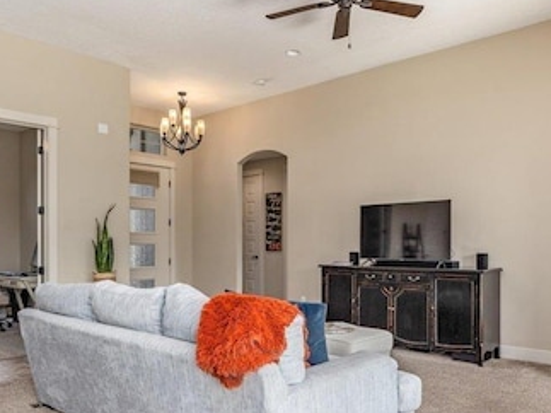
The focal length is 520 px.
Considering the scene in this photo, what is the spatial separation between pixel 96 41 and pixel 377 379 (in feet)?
14.2

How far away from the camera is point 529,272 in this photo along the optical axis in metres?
4.71

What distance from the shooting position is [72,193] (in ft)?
17.8

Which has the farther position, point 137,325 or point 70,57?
point 70,57

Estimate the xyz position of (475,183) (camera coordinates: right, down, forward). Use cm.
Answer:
(198, -22, 512)

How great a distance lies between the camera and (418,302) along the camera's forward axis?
489 centimetres

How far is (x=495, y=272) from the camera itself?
15.9 feet

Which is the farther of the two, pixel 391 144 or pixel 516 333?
pixel 391 144

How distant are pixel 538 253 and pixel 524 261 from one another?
5.7 inches

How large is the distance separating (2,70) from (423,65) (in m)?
4.18

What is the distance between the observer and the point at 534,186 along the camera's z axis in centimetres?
473

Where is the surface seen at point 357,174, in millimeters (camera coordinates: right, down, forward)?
(969, -358, 6105)

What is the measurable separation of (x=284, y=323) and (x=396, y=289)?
3.27m

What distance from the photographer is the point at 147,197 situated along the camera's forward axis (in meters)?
7.83

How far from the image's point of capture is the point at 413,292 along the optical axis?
194 inches

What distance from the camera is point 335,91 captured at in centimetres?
640

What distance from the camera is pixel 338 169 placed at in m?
6.30

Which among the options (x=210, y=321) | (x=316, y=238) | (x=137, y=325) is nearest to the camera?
(x=210, y=321)

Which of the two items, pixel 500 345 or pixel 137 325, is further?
pixel 500 345

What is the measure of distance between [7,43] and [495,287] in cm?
515

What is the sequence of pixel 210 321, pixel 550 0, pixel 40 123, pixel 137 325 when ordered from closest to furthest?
pixel 210 321, pixel 137 325, pixel 550 0, pixel 40 123

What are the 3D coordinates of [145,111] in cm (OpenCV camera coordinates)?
(-189, -136, 770)

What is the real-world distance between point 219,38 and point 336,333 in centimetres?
304
